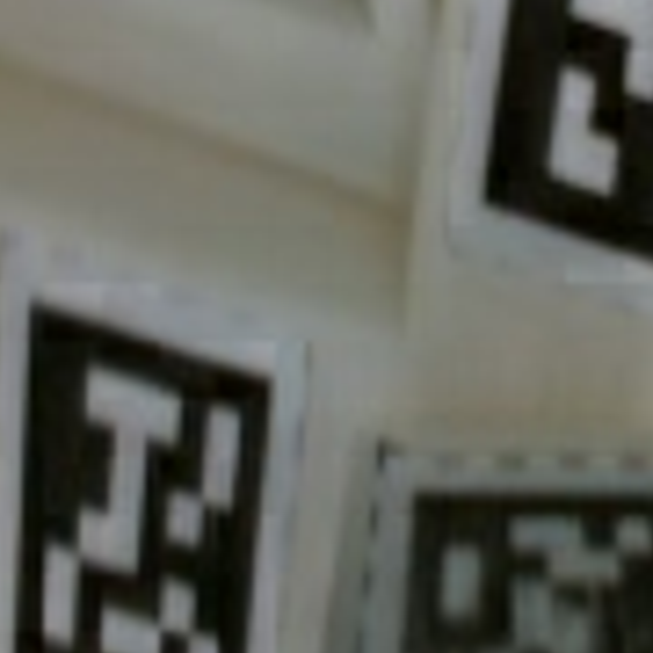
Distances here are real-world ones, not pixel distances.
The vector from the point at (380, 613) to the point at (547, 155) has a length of 0.03 m.
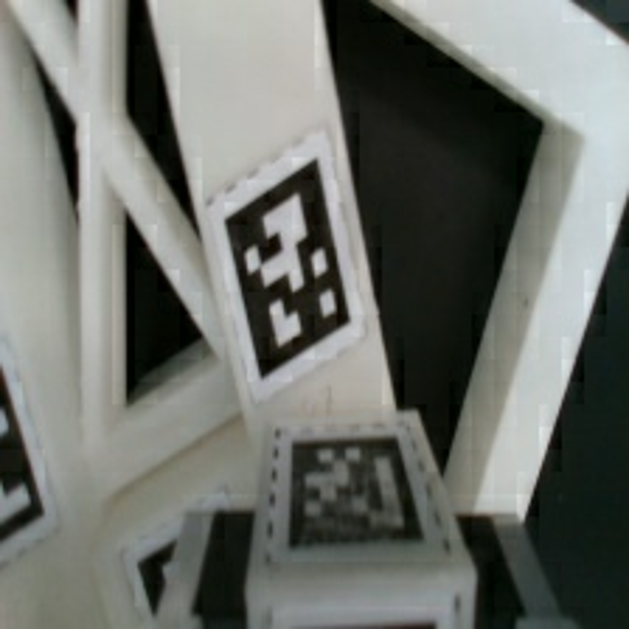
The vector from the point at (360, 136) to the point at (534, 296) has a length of 0.07 m.
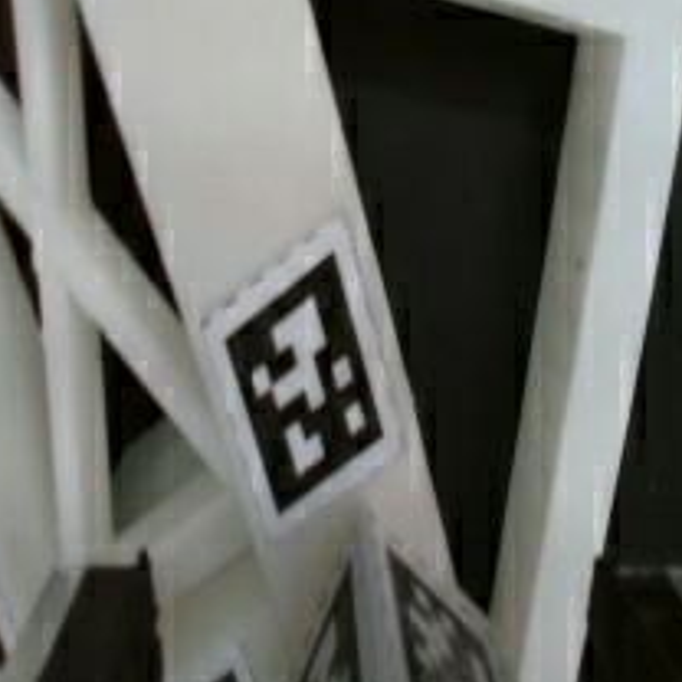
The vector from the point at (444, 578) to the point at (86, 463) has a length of 0.07 m.
